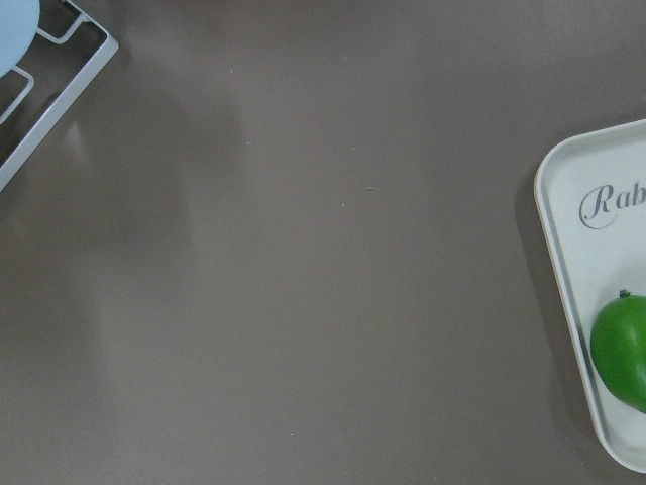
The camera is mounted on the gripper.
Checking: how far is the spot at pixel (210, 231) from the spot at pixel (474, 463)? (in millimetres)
~236 mm

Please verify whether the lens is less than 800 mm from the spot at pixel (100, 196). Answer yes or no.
yes

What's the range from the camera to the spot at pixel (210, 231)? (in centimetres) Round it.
Maybe 32 cm.

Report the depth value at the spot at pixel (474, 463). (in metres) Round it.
Roughly 0.31 m.

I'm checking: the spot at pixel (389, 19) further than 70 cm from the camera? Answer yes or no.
no

